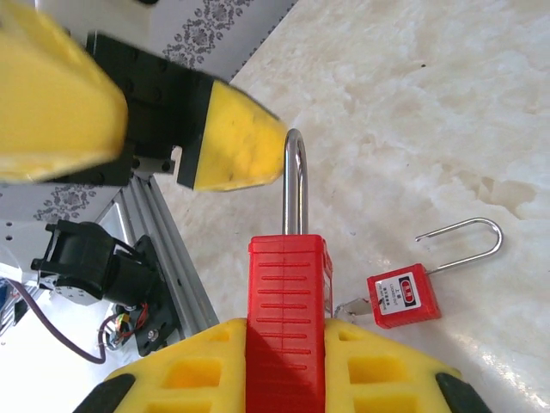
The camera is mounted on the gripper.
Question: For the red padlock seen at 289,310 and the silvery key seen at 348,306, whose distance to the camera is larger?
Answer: silvery key

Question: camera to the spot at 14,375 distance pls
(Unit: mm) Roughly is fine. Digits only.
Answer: 642

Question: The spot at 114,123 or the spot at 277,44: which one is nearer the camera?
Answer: spot at 114,123

